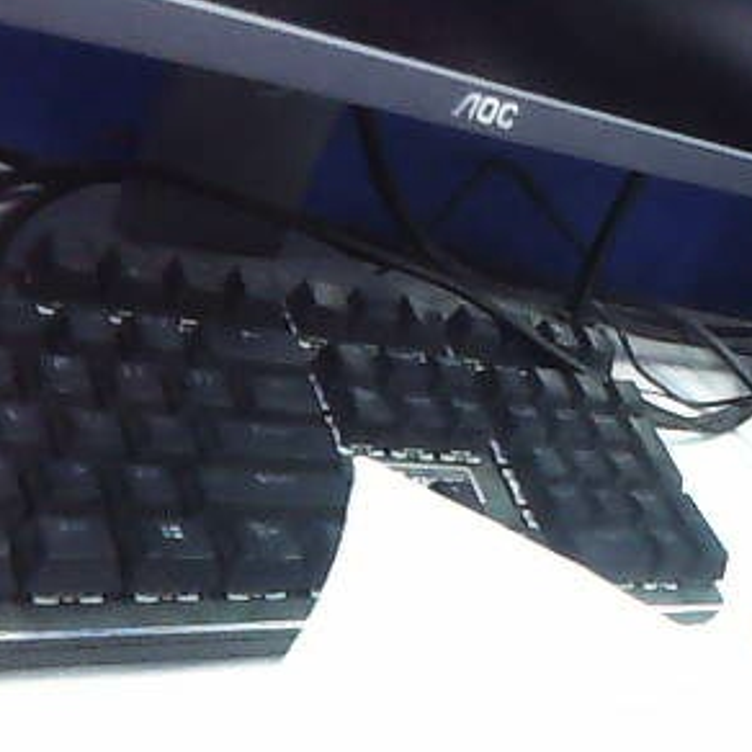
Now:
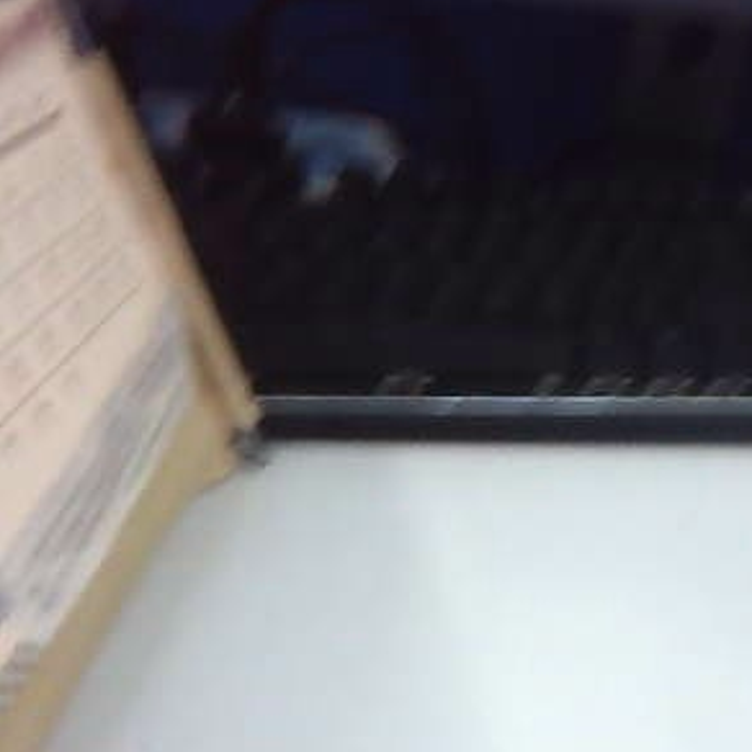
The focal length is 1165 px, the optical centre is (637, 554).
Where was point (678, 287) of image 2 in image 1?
[198, 447]
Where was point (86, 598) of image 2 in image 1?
out of view
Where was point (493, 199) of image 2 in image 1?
out of view
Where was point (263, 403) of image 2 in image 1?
out of view
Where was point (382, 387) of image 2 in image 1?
out of view
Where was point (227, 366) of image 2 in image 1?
out of view
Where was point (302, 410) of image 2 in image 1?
out of view
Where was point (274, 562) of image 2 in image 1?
out of view
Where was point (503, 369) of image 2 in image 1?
out of view
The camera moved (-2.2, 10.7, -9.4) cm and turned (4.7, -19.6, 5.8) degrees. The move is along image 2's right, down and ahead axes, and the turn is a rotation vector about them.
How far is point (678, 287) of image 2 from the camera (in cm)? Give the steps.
Same point in image 1: (198, 447)
Lens distortion: small
Corrected for the turn = (198, 447) rotated by (-4.7, 19.6, -5.8) degrees = (613, 570)
Disparity in y = 570 - 287 = 283 px
Pixels from centre = 570 - 554 = 16 px
Depth = (focal length * move down - pixels from centre * move ahead) / disparity = (1165 * 10.7 - 16 * (-9.4)) / 283 = (12465.5 - (-150.4)) / 283 = 12615.9 / 283 = 44.6 cm
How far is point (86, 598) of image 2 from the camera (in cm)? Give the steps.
Same point in image 1: out of view, so can't triangulate
Depth by eye ≈ 27.8 cm
